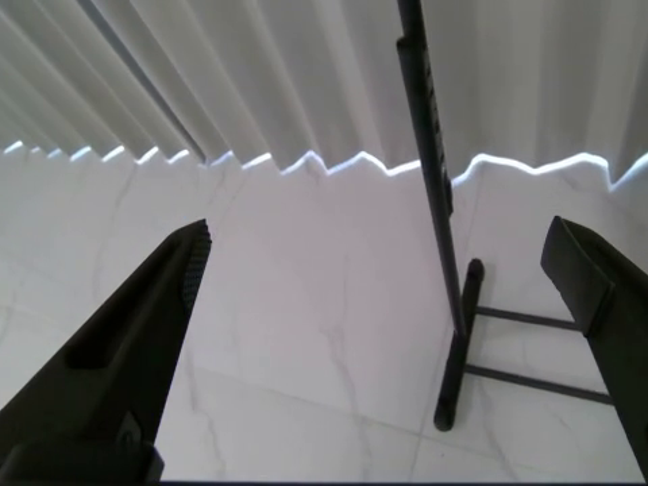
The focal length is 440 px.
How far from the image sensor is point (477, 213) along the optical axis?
1.173 metres

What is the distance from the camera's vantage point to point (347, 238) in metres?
1.259

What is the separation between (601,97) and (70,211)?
181.6 cm

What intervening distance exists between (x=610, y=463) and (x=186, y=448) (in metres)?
0.896

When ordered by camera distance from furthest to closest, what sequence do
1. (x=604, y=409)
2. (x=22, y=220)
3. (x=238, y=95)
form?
(x=22, y=220) > (x=238, y=95) > (x=604, y=409)

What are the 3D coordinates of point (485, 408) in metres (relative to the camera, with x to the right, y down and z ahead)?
(0.334, 0.342, 0.892)

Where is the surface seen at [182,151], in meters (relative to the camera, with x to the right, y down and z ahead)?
(-0.533, -0.345, 1.687)

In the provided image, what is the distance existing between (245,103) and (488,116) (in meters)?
0.743

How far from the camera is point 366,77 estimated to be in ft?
3.951

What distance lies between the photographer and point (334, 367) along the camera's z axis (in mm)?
1053

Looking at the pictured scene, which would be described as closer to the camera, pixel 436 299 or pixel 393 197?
pixel 436 299

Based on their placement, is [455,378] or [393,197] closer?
[455,378]

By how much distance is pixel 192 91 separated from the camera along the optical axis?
137.2cm

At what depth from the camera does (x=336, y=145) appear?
146.4cm

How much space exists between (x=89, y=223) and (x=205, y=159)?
1.597ft

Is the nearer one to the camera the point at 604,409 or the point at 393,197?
the point at 604,409

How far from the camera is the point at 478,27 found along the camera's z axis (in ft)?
3.459

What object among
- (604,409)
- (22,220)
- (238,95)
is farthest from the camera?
(22,220)

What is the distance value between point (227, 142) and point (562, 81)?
1036 mm

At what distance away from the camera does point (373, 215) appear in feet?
4.200

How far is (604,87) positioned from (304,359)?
1.018 meters

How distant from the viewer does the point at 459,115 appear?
1258mm

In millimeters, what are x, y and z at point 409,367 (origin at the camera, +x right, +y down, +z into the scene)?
(196, 285, 994)
